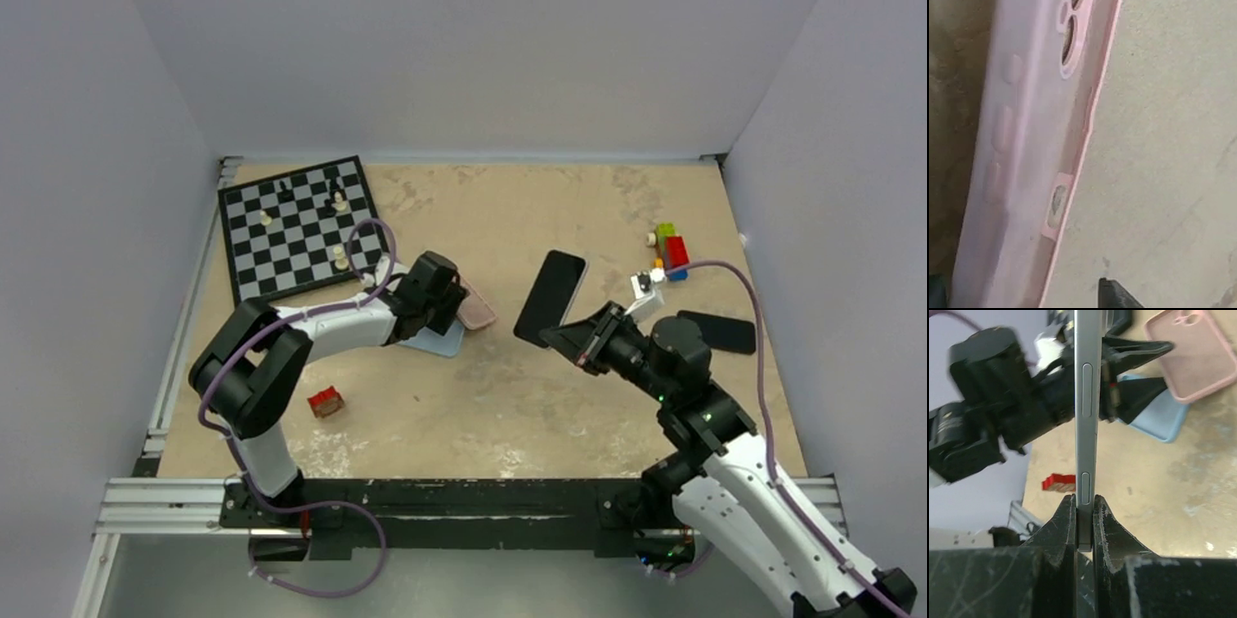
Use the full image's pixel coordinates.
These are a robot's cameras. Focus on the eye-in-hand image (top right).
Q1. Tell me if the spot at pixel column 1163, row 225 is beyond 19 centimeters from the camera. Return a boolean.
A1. true

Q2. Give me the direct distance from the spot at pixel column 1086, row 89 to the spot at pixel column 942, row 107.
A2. ~5.6 centimeters

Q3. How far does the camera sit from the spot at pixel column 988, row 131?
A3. ~13.0 centimeters

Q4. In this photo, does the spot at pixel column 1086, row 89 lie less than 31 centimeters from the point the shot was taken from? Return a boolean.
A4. true

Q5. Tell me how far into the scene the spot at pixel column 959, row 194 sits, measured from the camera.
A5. ~17.3 centimeters

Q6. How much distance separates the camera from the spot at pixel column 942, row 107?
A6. ~15.5 centimeters

